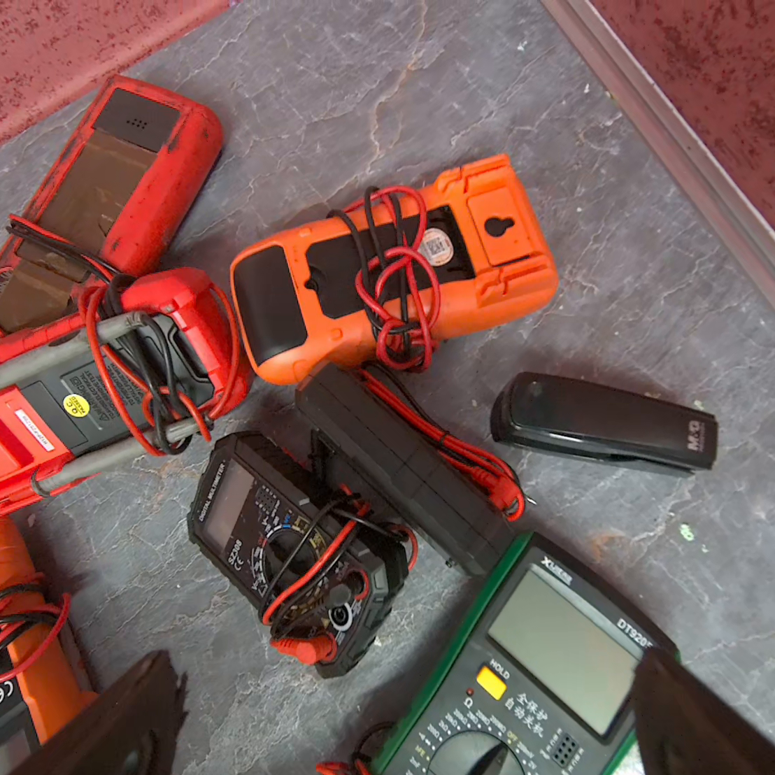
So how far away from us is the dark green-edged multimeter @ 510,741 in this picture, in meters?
0.208 m
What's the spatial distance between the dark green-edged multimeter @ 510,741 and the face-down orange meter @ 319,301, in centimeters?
21.2 cm
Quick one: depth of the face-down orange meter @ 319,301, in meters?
0.241 m
